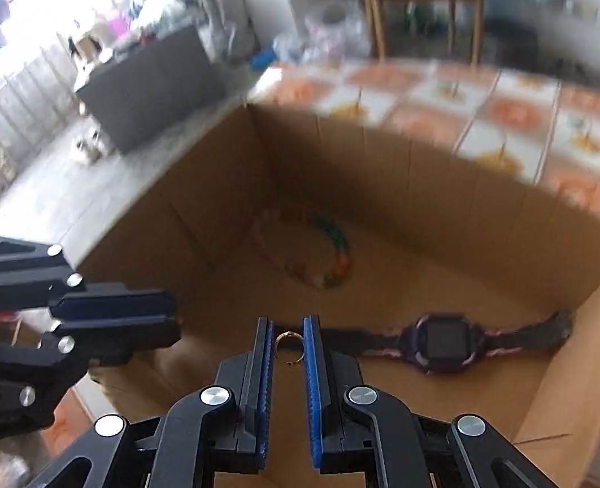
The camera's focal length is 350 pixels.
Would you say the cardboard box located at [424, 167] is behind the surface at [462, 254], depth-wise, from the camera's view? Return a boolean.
false
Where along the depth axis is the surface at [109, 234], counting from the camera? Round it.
about 8 in
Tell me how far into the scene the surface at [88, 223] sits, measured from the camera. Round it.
about 46 in
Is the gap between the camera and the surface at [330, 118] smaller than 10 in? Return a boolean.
true
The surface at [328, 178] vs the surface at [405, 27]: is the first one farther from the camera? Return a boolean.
false
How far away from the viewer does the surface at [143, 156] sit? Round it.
about 52 in
